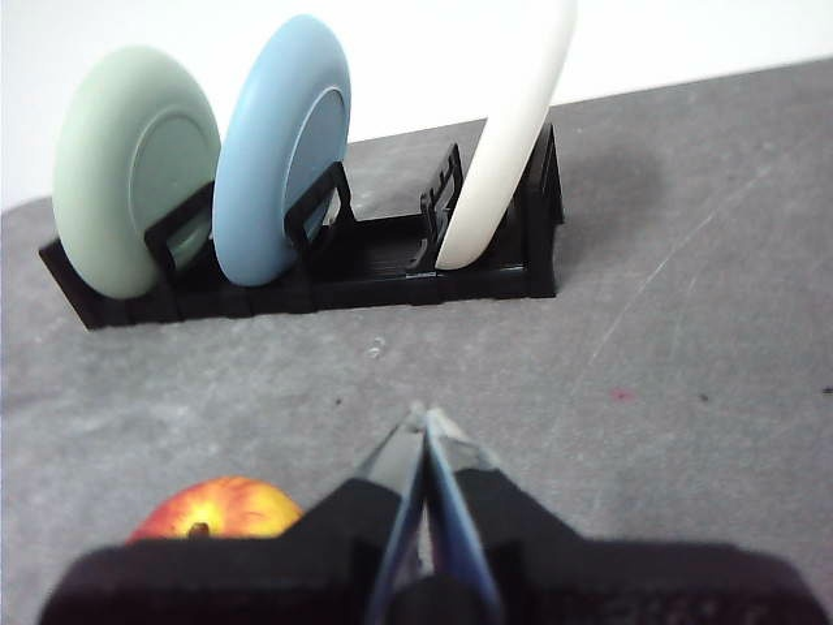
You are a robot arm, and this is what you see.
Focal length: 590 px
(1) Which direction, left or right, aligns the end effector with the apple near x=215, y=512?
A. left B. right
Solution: A
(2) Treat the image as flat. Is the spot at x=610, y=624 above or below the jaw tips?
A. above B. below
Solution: B
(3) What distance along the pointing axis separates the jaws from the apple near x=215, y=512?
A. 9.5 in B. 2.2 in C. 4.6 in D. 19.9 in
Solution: B
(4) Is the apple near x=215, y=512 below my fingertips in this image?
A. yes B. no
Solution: A
